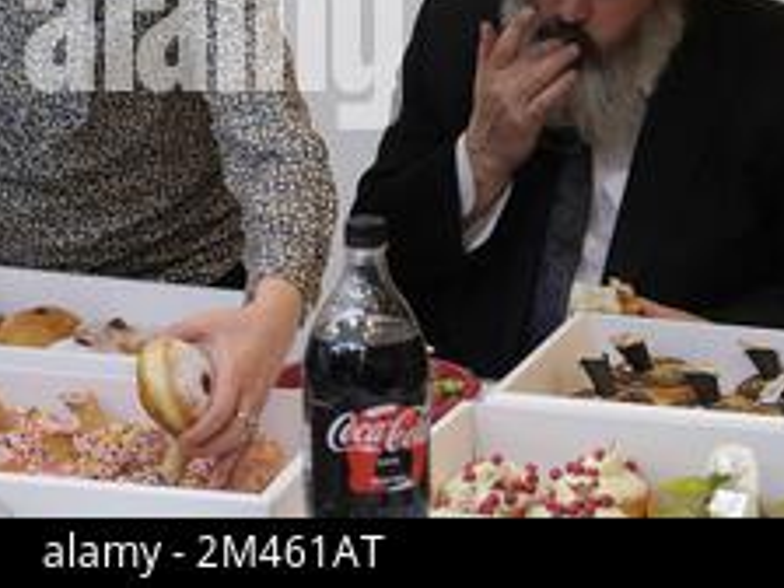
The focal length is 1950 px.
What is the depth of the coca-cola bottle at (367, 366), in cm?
143.0
